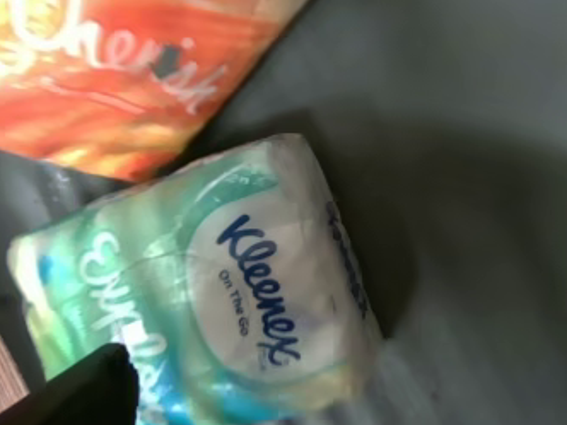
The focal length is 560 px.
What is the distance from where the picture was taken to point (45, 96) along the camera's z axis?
0.327 feet

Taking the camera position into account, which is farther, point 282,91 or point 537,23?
point 282,91

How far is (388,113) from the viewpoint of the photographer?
11.7cm

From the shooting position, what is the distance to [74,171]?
0.15 metres

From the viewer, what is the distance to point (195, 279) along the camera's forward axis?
108 millimetres

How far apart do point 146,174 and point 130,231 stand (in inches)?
0.75

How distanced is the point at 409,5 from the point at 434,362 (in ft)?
0.26

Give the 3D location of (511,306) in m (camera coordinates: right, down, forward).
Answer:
(0.048, 0.020, 0.114)

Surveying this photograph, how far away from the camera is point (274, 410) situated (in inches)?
4.27

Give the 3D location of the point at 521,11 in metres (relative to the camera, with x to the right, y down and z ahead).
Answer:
(0.046, -0.039, 0.102)

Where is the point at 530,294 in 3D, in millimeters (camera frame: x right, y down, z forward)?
(52, 17, 112)

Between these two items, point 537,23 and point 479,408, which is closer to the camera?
point 537,23

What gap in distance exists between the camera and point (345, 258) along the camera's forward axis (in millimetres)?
114

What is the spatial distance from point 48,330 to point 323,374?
0.06m

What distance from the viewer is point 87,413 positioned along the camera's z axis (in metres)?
0.08

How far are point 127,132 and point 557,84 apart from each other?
3.36 inches

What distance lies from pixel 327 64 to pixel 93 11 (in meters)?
0.05

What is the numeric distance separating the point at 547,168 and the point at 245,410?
0.249 feet

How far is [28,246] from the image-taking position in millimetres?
128

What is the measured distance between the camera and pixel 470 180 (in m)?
0.11
